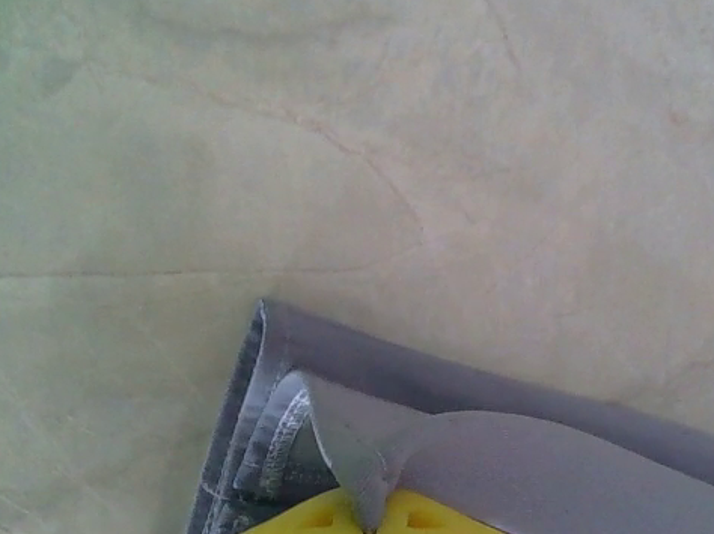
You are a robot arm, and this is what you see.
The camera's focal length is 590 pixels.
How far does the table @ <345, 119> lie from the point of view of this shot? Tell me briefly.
Somewhere near 163 millimeters.

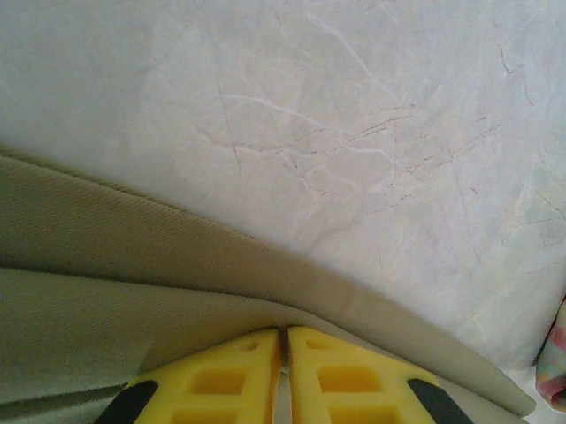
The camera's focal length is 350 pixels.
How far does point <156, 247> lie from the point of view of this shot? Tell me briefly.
Somewhere near 65 millimeters.

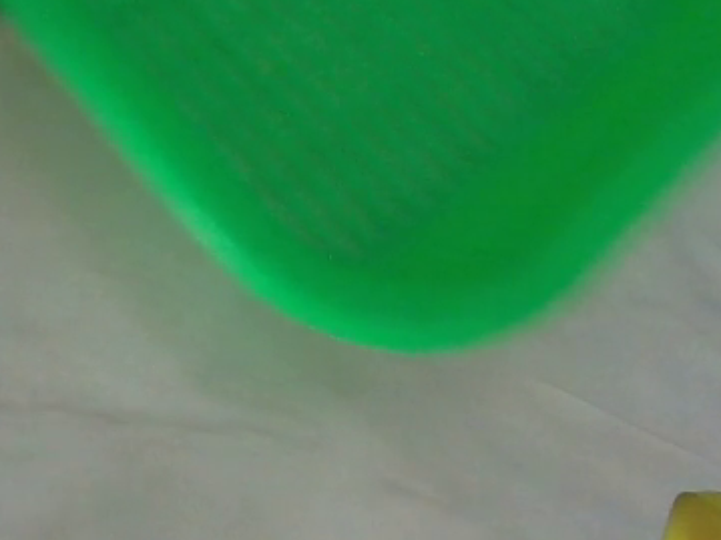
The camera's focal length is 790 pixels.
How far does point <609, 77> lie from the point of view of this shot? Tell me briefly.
Somewhere near 344 millimeters.

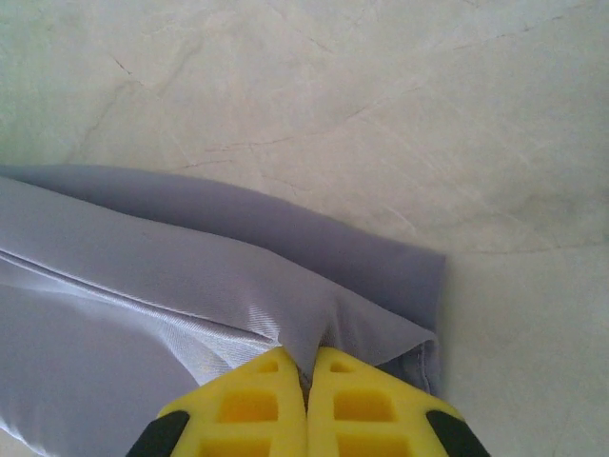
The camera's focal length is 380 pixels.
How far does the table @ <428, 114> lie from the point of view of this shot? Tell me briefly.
Somewhere near 143 millimeters.

